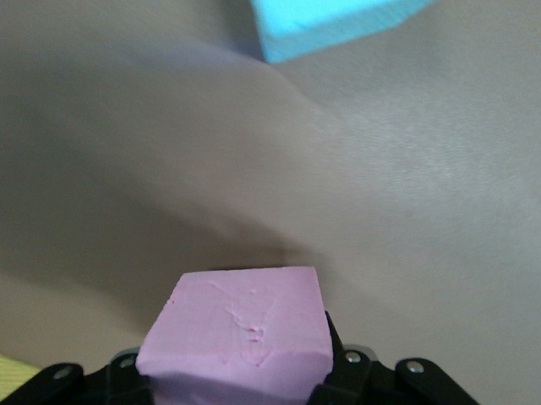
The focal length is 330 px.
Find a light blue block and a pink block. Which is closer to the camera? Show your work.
Light blue block: at (293, 27), depth ≈ 14.3 cm
Pink block: at (237, 337), depth ≈ 10.9 cm
Comparison: 10.9 < 14.3
Closer to the camera: pink block
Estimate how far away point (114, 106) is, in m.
0.151
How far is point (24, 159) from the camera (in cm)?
15.5
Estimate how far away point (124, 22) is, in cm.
14.2
